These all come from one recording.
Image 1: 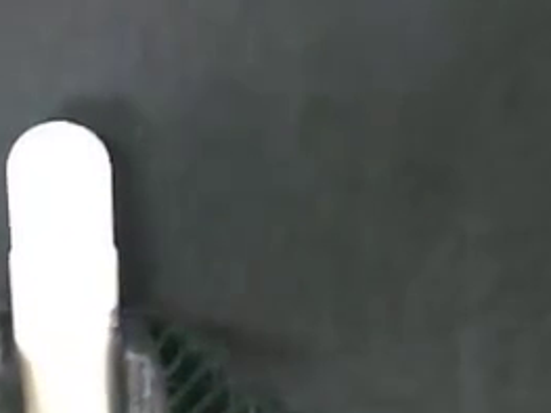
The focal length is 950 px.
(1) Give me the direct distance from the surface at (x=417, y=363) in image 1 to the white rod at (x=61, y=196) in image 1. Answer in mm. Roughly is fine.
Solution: ~52 millimetres
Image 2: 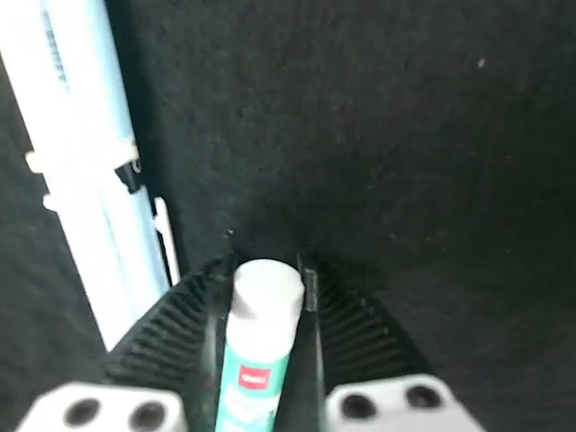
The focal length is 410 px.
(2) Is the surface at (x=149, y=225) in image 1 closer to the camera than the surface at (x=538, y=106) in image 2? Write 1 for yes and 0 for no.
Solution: 0
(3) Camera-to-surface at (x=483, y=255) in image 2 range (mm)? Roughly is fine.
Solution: ~117 millimetres
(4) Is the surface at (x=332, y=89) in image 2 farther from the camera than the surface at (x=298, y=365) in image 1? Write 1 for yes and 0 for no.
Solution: 0
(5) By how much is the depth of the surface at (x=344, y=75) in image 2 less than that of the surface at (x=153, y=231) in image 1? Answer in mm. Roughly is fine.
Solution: 21 millimetres
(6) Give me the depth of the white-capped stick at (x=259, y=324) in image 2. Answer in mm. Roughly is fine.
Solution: ~114 millimetres
